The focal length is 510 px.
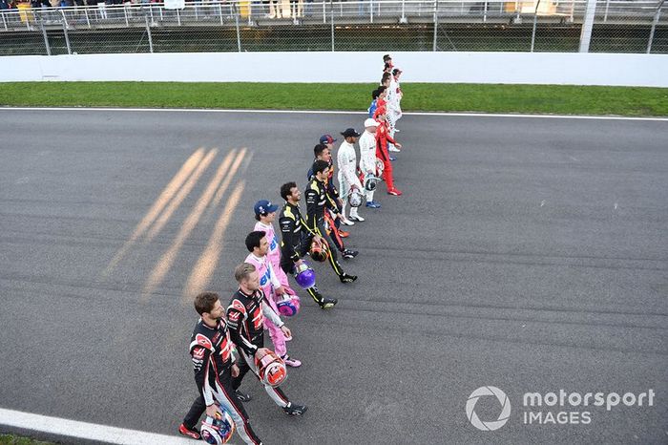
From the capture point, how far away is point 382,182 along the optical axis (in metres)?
11.2

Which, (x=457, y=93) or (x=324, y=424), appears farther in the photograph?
(x=457, y=93)

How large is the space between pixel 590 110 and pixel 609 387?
1245 centimetres

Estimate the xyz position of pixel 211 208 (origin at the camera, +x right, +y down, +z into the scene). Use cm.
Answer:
(-247, -28, 1023)

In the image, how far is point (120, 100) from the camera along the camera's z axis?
740 inches

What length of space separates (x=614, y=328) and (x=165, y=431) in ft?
18.1

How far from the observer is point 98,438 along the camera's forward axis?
519cm

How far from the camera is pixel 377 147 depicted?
10.0 meters

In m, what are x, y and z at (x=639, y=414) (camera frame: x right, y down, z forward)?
(3.14, 1.97, 5.21)

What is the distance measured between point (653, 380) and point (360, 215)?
5.45 meters

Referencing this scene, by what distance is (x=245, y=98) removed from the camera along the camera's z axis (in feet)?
60.5

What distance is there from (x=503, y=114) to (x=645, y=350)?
11048 millimetres

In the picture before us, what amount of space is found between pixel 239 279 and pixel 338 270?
2.58m

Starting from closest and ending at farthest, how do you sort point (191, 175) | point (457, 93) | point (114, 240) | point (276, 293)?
point (276, 293) < point (114, 240) < point (191, 175) < point (457, 93)

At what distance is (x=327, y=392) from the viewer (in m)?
5.66

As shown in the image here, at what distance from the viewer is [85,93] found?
1995 cm

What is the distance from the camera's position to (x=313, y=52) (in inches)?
784

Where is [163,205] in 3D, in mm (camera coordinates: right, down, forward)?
(-3517, -345, 10492)

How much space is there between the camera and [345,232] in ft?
29.8

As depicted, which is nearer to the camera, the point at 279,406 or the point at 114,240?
the point at 279,406

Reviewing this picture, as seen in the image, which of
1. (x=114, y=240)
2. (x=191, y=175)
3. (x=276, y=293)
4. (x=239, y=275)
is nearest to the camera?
(x=239, y=275)

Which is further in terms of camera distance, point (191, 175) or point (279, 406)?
point (191, 175)

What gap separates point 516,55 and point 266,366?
17.1 meters
